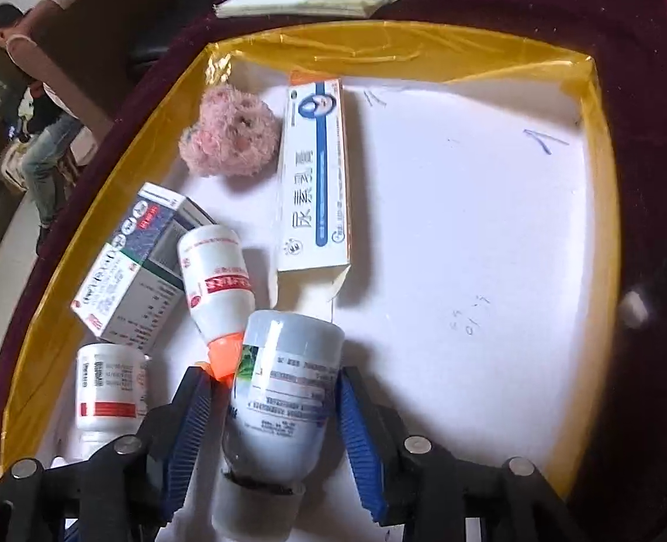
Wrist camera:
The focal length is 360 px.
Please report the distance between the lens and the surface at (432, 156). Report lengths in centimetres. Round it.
15 centimetres
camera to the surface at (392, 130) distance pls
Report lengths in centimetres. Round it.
17 centimetres
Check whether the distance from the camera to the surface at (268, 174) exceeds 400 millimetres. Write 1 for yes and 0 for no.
0
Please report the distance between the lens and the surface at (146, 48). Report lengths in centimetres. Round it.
88 centimetres
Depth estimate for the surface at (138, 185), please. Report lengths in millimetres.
176 millimetres
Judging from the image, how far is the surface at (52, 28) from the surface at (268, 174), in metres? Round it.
1.10 metres
